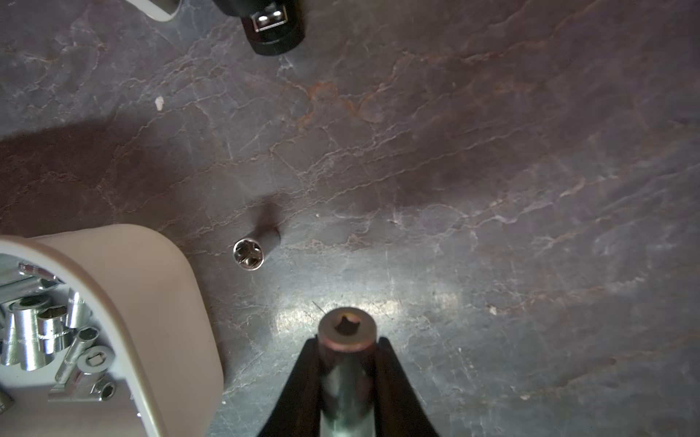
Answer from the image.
If this photo were flipped horizontally, which side of the longer silver socket located at x=88, y=334 would the thin socket located at x=253, y=248 appear on, left or right? Answer in JSON.
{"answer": "left"}

A tool is carried from the longer silver socket located at x=88, y=334 straight over to the thin socket located at x=253, y=248. Does it head left or right in the picture? Answer in JSON.
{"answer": "right"}

Would a line sliding down from the top of the photo reach the thin socket located at x=253, y=248 before the longer silver socket located at x=88, y=334? Answer in JSON.
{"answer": "yes"}

If the items were numbered upward starting from the bottom of the picture, which of the longer silver socket located at x=88, y=334 or the thin socket located at x=253, y=248 gets the smaller number? Answer in JSON.
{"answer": "the longer silver socket"}

